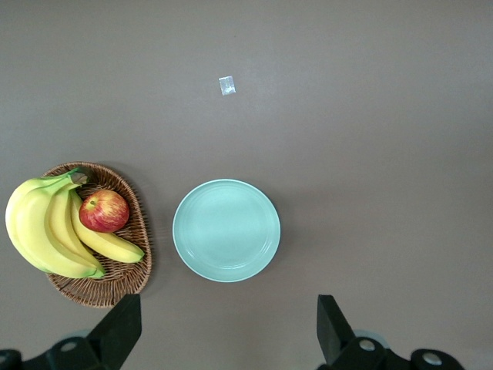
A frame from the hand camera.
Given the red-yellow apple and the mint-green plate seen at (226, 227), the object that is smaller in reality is the red-yellow apple.
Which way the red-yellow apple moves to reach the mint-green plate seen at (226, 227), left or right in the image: right.
